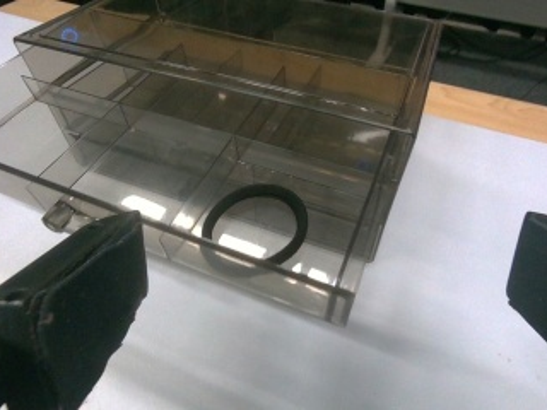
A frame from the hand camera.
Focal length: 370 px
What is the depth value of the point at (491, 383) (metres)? Roughly 0.191 metres.
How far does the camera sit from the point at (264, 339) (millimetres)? Roughly 209 millimetres.
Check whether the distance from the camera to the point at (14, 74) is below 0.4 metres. Yep.
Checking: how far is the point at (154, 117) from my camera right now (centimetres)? Roughly 20.4 centimetres.
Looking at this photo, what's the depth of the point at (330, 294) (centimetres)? Roughly 11.8 centimetres.
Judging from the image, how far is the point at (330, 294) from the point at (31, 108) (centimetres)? Roughly 22.9 centimetres.
